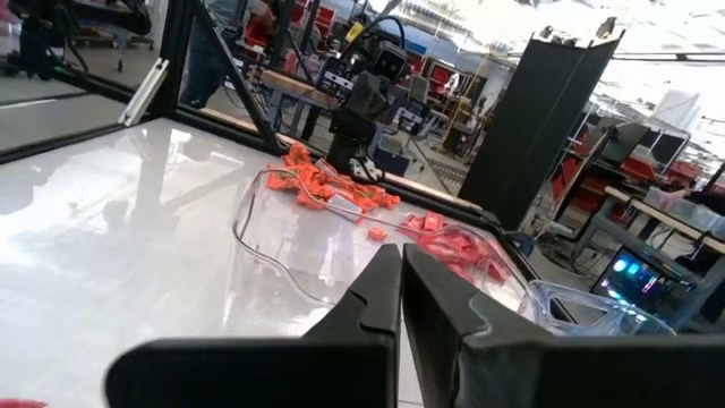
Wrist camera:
- In three-dimensional space, how far apart are pixel column 338, row 121 and pixel column 552, row 92, in centimetres? Roughly is fine.
- about 265 cm
- Less than 170 cm between the lens and pixel column 552, row 92? Reply YES or NO.
- NO
- Along the viewing direction, how far away is pixel column 705, row 244, in centimetres? Roughly is fine.
- about 244 cm
- Distance of pixel column 556, row 57 from the lens, in centimetres? Roughly is fine.
- about 288 cm
- How far is pixel column 684, row 224 from me, looking through this camera, in centimetres? Roughly is fine.
- about 256 cm
- nearer the camera? pixel column 58, row 189 or pixel column 338, row 121
- pixel column 58, row 189
- Estimate the real-world distance between pixel column 206, row 160 and pixel column 556, row 57. I need it in centimetres. Roughly is fine.
- about 310 cm
